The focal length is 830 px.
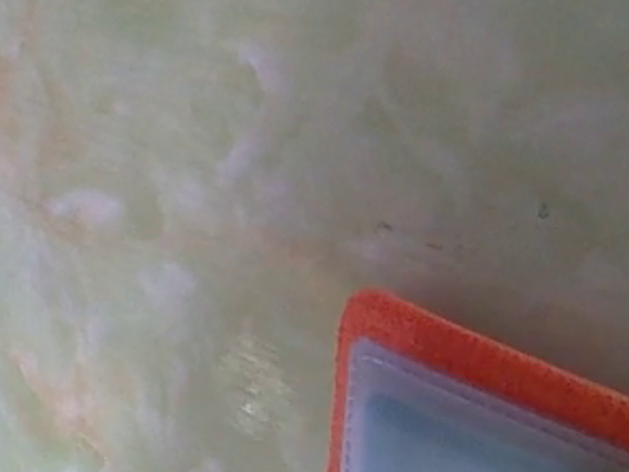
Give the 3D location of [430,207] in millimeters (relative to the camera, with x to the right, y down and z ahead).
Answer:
(15, -4, 107)

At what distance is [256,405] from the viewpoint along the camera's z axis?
0.144 meters

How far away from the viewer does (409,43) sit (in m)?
0.104

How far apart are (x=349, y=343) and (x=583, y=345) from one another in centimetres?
3.4

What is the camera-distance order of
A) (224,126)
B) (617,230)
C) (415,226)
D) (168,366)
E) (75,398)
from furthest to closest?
(75,398) > (168,366) > (224,126) > (415,226) > (617,230)

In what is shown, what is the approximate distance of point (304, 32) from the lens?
117mm

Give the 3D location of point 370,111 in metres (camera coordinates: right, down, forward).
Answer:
(0.008, -0.017, 0.111)

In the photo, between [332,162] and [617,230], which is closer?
[617,230]

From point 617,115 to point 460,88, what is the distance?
2.0cm

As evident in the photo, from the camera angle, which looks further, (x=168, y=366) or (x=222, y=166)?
(x=168, y=366)

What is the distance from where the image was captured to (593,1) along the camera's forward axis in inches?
3.38

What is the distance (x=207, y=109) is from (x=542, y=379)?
71 mm

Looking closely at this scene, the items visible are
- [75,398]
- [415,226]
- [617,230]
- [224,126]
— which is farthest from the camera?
[75,398]

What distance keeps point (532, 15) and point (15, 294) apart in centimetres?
15.8

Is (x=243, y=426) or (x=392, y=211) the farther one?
(x=243, y=426)

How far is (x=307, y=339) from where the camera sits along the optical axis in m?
0.130

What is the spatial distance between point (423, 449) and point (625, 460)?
27 millimetres

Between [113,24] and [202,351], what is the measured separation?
6.2cm

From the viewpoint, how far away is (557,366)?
0.098 metres

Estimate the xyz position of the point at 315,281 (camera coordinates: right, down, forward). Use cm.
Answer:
(0.0, 0.7, 12.6)

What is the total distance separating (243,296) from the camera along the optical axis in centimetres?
14.0

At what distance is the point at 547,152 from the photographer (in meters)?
0.093

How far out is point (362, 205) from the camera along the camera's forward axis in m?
0.116
